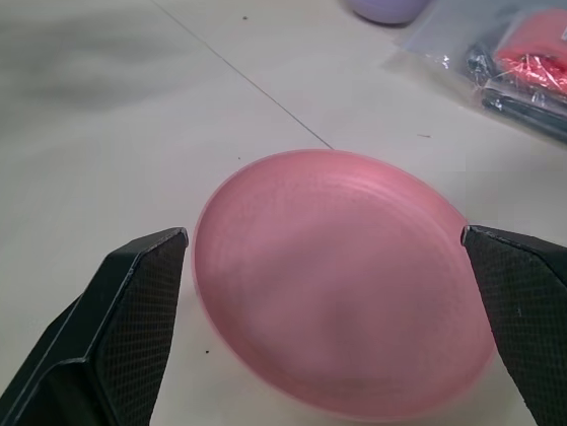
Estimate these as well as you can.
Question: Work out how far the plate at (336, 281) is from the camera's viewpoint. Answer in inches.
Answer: ~10.4 inches.

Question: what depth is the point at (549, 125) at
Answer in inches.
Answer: ~16.3 inches.

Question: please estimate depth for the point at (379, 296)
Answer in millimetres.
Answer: ~261 millimetres.

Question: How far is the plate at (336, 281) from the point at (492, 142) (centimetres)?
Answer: ~26.0 centimetres.

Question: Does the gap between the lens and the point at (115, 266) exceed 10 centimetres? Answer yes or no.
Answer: No.

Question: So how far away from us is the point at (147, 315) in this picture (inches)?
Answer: ~2.9 inches.

